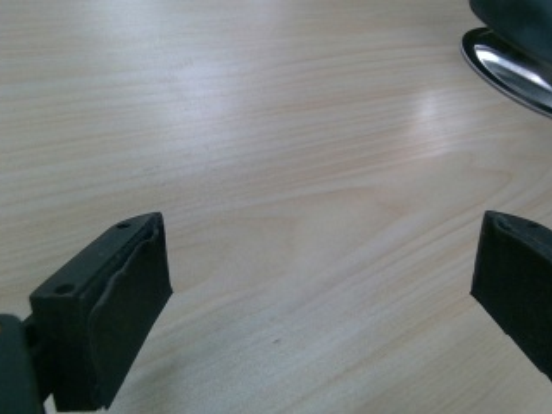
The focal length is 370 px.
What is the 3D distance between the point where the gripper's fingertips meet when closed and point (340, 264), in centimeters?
4.3

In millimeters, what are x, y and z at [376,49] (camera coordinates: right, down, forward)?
(75, -117, 274)

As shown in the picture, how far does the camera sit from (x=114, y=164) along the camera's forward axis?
0.164 meters

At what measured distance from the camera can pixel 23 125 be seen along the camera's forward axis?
0.560ft

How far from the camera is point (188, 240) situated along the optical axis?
0.146m

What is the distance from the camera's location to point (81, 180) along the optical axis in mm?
156

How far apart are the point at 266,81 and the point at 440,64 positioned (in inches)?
5.67

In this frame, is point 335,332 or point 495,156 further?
point 495,156

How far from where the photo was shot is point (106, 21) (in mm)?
237

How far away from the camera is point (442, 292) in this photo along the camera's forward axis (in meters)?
0.149

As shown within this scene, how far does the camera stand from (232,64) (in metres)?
0.229

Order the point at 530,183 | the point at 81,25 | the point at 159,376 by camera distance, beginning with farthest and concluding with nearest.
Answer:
the point at 81,25
the point at 530,183
the point at 159,376

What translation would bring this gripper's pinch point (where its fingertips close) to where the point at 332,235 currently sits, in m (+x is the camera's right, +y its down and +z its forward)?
(0.011, 0.006, 0.046)

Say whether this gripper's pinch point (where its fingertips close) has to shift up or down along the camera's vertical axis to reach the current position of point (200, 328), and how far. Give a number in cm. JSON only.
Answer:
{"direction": "down", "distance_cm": 3.4}

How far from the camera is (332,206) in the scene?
169 mm

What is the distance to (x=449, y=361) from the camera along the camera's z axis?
0.131m

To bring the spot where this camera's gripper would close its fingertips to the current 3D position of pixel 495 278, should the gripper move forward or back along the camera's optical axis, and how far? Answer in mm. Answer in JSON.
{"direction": "back", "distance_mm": 26}

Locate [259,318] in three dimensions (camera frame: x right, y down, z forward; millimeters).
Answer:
(-6, 39, 131)

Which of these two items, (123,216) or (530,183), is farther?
(530,183)

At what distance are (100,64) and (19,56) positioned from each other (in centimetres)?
4.1

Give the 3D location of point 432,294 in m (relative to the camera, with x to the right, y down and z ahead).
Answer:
(0.063, 0.035, 0.148)

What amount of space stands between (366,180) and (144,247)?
0.417 ft

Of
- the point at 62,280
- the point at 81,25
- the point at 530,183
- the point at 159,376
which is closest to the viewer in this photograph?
the point at 62,280

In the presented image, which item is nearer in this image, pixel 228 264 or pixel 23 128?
pixel 228 264

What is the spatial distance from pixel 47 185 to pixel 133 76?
0.275 feet

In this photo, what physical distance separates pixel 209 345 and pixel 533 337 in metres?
0.090

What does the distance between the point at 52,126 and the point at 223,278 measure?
110 millimetres
